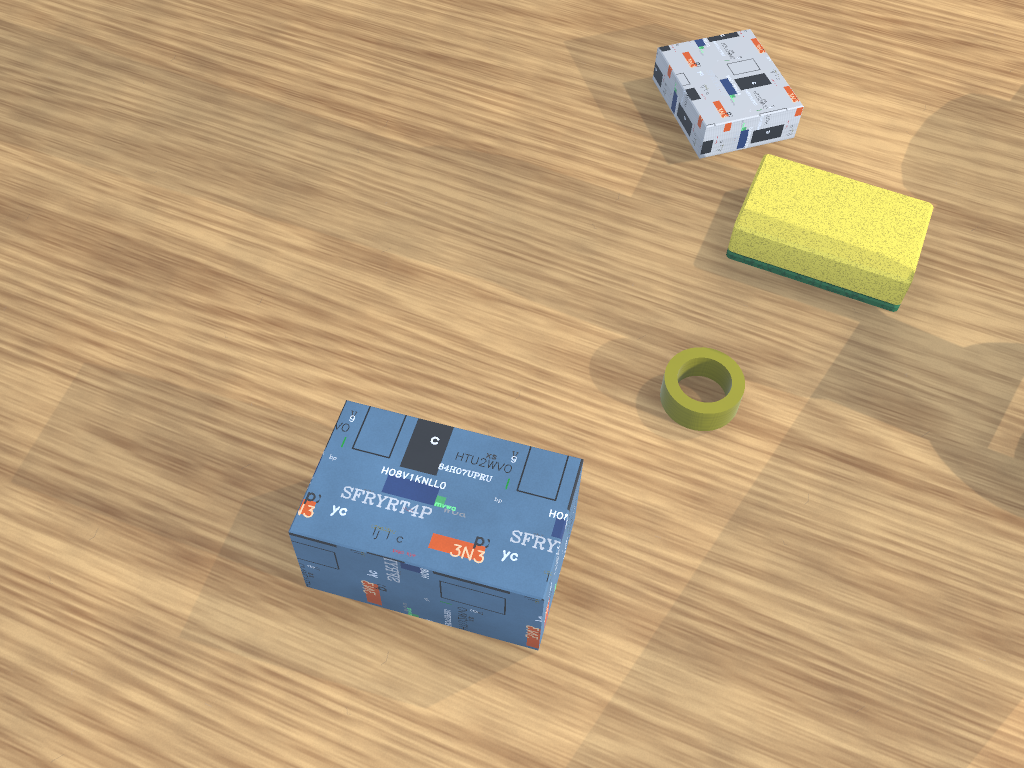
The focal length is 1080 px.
Estimate depth: the box at column 438, row 523. Answer in centimetres.
52.4
How far away does the sponge at column 830, row 232 sit from the point where this was shot (centimetres)?
68.3
how far apart the box at column 438, row 523 and point column 669, row 390
Answer in centimetres.
17.6
how far away is point column 873, row 296 from the camera in this shot
Answer in centimetres.
68.3
Which sits closer to the camera, point column 268, row 254 or point column 541, row 596, in this frame?
point column 541, row 596
Give me the range from the camera to point column 669, row 390. Answer in centimetres.
62.8
Does point column 896, row 294 sit beyond the 200 cm mark from the camera? (yes/no)
No.
